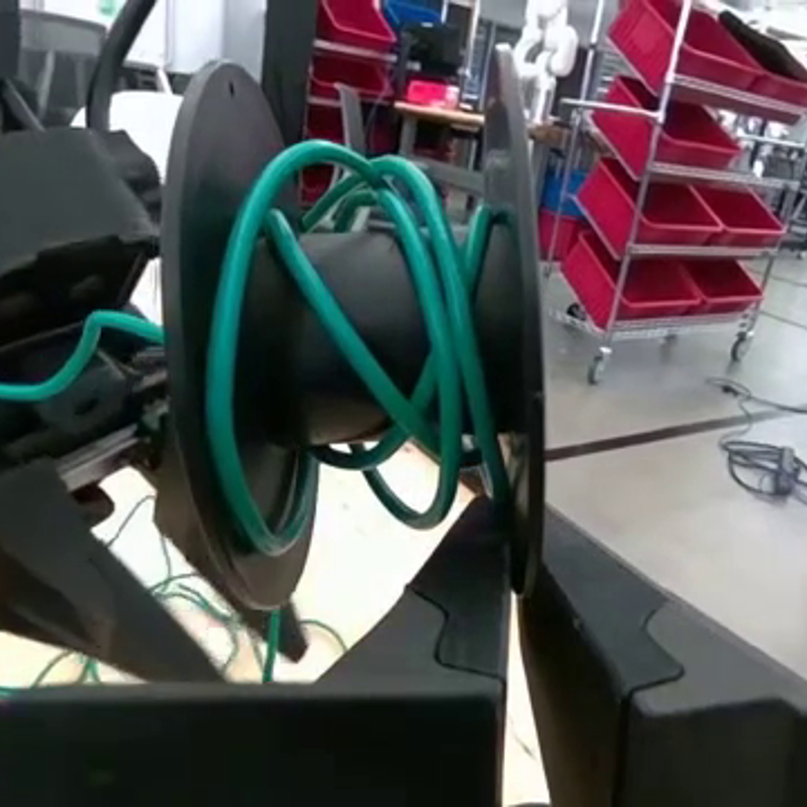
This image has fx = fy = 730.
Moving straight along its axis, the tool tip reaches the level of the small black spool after 1.4 cm.
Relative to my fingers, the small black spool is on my left.
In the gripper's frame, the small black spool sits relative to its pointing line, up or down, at 1.5 cm up.
